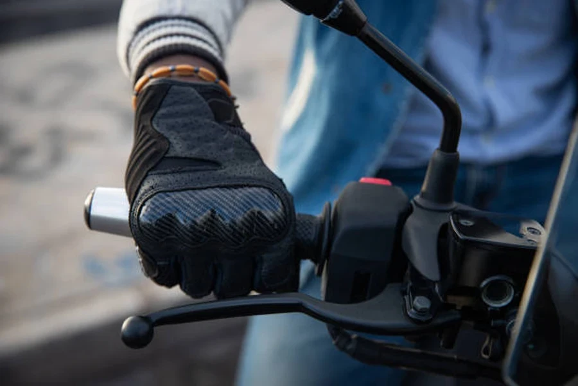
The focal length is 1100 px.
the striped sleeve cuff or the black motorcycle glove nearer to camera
The black motorcycle glove.
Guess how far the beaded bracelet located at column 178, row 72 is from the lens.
Approx. 0.744 m.
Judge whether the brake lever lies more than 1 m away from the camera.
No.
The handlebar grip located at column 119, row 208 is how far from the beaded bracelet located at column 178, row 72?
Approx. 0.124 m.
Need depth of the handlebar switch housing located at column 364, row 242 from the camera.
Approx. 0.633 m.
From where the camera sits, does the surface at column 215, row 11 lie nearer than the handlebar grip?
No.
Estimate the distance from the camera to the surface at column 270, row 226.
Approx. 0.624 m.
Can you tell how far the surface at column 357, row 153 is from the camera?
Approx. 0.880 m.
